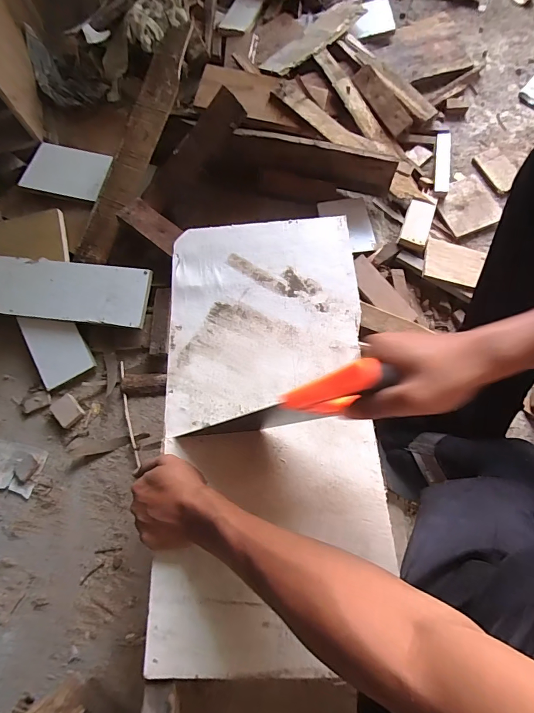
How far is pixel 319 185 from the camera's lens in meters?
0.821

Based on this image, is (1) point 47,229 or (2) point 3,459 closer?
(2) point 3,459

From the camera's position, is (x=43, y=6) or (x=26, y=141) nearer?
(x=26, y=141)

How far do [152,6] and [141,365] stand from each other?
85.0cm

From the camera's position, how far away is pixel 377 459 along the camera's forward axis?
1.458 feet

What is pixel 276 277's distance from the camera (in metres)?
0.540

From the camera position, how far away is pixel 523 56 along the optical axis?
97.2 cm

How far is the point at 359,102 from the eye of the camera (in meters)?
0.886

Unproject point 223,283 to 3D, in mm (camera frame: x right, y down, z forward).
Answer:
(-64, -106, 545)

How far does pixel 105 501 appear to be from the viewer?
0.668m

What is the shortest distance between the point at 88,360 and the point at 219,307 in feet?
1.171

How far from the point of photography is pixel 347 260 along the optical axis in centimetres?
54.2

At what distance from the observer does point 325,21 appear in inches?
36.77

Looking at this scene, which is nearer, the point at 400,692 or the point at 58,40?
the point at 400,692

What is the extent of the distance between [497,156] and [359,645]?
101.7cm

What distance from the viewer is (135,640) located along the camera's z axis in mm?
590

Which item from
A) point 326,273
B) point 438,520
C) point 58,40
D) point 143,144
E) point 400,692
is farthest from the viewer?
point 58,40

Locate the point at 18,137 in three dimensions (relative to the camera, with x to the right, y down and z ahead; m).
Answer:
(-0.585, -0.516, 0.890)

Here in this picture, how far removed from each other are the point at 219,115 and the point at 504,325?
671 mm

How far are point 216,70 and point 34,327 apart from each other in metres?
0.702

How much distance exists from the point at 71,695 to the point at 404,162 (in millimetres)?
1135

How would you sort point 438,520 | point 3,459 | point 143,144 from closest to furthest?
point 438,520
point 3,459
point 143,144

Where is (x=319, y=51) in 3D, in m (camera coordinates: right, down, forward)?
(0.124, -0.722, 0.901)
